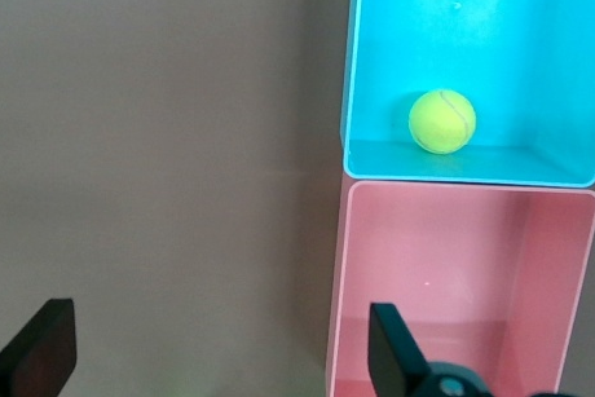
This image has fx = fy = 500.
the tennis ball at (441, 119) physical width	6.4 cm
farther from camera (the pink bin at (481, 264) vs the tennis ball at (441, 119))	The pink bin
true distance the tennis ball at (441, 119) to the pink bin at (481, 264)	21.3 cm
